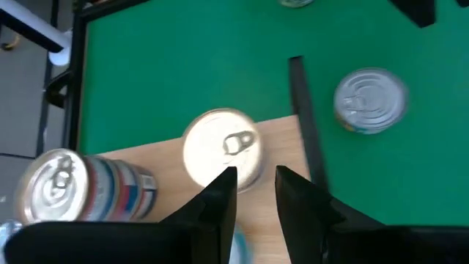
Tell me whether the cream-topped tin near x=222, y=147 sits left of the fingers. Yes or no?
Yes.
Depth estimate for the cream-topped tin, please. Answer in centimetres.
24.2 centimeters.
